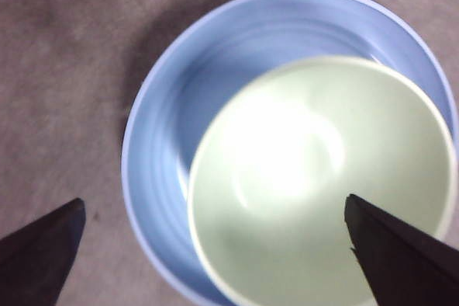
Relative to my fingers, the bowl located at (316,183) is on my right.
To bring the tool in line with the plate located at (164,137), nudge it left.
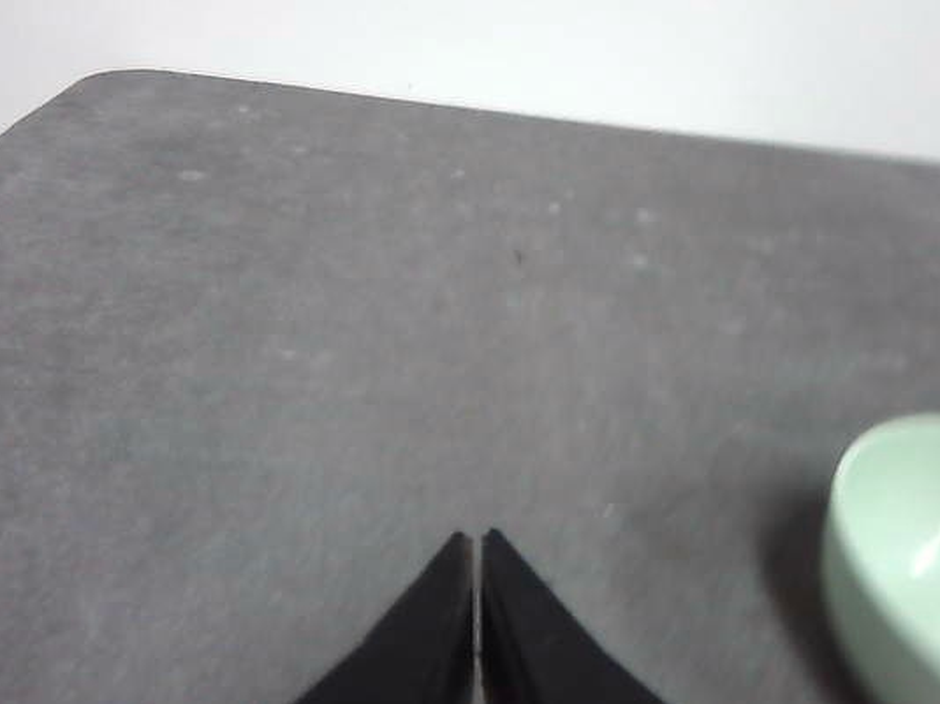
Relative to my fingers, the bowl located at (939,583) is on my right.
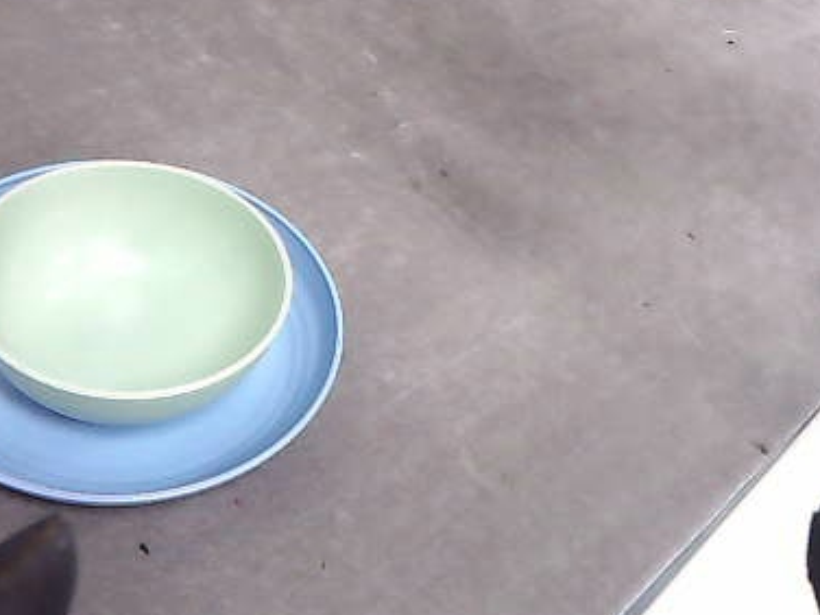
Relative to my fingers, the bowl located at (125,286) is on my left.
